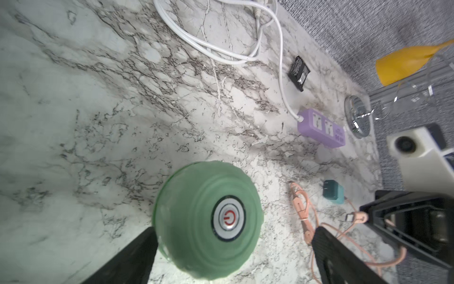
Select down or up: on screen, which way is the teal cube charger from the purple power strip?
A) up
B) down
B
Quick check: is the teal cube charger more than 3.3in wide?
A) No
B) Yes
A
